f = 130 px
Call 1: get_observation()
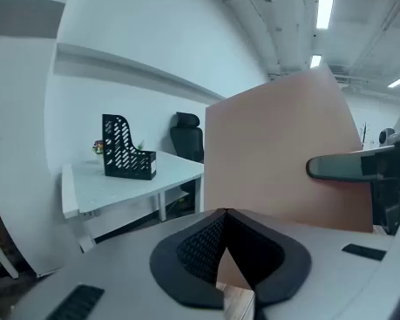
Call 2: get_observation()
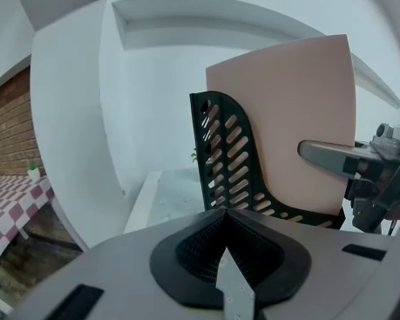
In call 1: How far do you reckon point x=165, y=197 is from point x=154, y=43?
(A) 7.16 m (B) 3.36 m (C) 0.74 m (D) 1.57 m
D
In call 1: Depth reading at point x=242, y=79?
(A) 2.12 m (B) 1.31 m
A
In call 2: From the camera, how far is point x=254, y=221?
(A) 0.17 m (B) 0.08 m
B
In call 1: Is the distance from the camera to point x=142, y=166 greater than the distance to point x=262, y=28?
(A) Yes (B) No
B
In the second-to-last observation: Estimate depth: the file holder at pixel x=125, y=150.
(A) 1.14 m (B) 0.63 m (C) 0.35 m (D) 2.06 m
B
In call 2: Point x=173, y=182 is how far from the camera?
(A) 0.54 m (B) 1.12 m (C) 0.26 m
A
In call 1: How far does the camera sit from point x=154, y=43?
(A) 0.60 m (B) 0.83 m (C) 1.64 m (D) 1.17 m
B
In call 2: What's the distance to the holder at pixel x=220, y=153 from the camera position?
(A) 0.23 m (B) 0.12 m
A
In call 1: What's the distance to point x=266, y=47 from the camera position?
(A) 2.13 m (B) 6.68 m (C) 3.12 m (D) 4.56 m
A
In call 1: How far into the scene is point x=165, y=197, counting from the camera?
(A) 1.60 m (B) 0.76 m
A
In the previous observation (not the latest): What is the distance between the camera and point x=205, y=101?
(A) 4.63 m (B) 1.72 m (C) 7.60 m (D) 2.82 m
B
